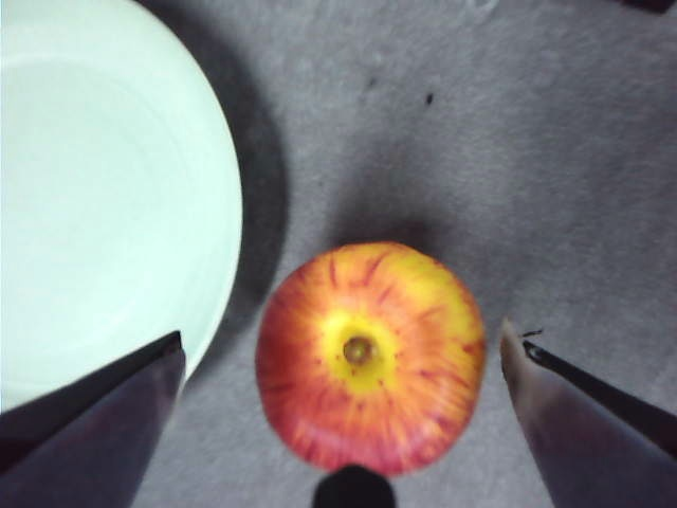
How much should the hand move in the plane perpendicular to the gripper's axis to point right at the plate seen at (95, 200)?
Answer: Move 4.2in left and 0.8in up to align with the plate seen at (95, 200).
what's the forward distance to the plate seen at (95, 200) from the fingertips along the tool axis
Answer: 3.3in ahead.
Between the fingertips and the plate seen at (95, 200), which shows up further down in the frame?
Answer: The fingertips are further down in the frame.
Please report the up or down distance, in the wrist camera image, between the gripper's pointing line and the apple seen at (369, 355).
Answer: Estimate: 0.1in down.
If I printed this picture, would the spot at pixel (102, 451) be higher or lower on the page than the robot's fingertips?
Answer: The spot at pixel (102, 451) is lower in the picture.
